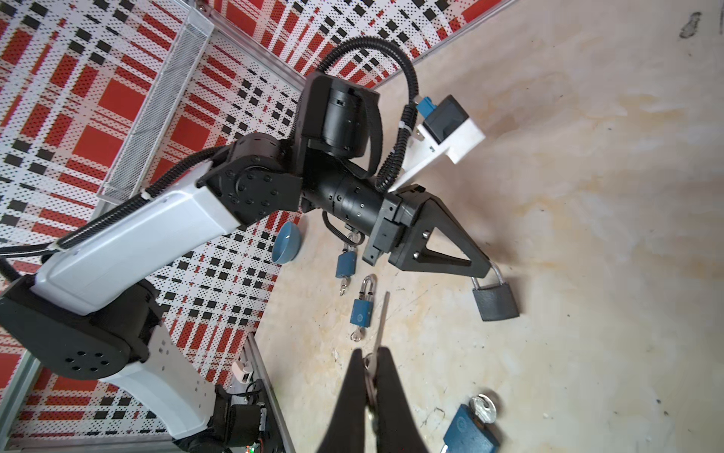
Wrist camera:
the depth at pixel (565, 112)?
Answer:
About 0.253 meters
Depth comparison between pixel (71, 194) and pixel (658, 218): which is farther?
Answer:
Pixel (71, 194)
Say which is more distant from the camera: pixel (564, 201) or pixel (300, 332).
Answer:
Pixel (300, 332)
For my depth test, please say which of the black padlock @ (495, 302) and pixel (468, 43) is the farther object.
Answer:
Pixel (468, 43)
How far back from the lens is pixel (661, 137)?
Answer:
About 0.190 meters
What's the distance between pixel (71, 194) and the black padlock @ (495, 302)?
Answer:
About 0.848 meters
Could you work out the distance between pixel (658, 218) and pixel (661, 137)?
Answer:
About 0.061 meters
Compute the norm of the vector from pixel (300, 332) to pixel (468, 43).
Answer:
About 0.587 meters
